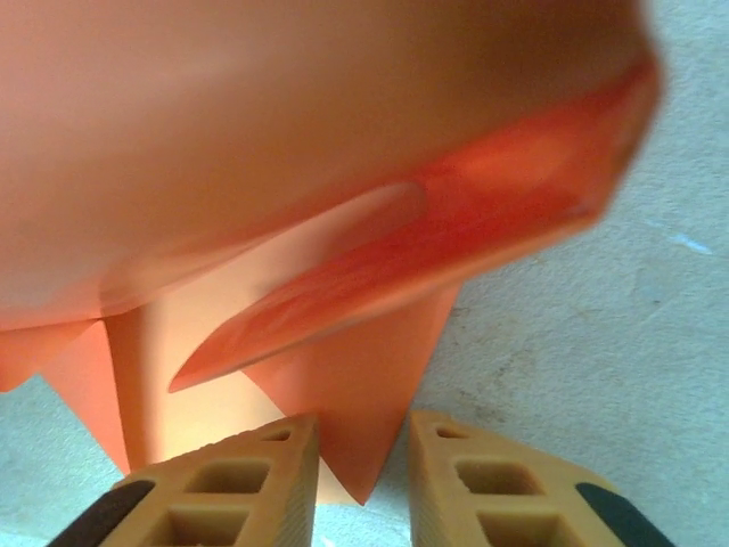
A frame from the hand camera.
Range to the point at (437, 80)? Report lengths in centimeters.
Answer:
7.4 cm
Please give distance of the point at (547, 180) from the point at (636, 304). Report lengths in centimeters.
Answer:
2.7 cm
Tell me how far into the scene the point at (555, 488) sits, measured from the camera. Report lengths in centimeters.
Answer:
6.3 cm
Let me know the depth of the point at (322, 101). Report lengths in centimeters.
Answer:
7.5 cm
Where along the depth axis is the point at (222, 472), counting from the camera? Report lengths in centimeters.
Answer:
7.3 cm
